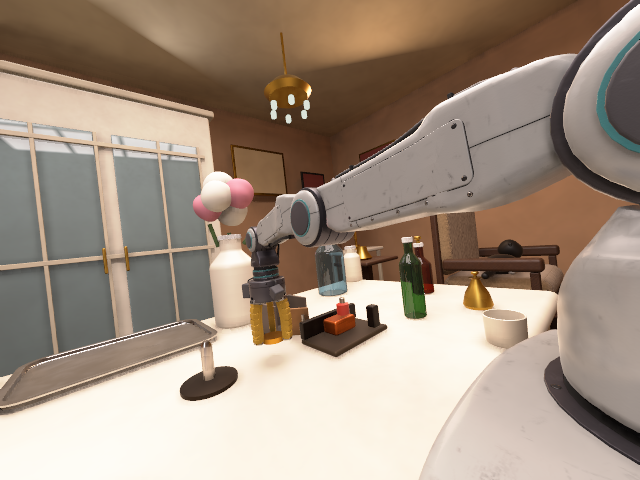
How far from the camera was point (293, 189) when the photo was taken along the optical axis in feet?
14.045

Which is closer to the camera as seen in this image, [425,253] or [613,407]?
[613,407]

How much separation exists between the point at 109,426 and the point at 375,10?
310.5cm

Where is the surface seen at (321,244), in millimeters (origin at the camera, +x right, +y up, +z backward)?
(2, -7, -379)

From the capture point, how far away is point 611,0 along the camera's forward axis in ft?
7.308

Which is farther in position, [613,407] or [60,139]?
[60,139]

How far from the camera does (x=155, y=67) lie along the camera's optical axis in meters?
2.622

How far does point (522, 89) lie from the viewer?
157 mm

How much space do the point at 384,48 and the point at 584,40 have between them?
6.039 feet

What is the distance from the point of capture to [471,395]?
166 millimetres

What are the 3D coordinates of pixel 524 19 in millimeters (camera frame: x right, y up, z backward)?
(2066, 2227, -2533)

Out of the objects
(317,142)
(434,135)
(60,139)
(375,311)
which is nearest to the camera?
(434,135)

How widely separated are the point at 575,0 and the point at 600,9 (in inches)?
9.28

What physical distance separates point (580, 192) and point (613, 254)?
3409mm

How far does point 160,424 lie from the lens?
0.431m

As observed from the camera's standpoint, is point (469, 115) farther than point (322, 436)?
No

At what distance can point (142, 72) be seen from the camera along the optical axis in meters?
2.671

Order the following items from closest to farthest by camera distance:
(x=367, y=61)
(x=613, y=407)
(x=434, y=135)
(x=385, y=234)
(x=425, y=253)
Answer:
(x=613, y=407) → (x=434, y=135) → (x=367, y=61) → (x=425, y=253) → (x=385, y=234)

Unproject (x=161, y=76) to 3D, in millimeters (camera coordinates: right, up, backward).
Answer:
(-1746, 1801, -2762)

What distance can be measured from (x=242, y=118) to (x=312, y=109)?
106.1 cm

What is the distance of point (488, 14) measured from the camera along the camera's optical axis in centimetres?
242.2

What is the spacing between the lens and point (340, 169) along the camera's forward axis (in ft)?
15.770

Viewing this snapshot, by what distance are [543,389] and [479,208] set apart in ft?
0.443
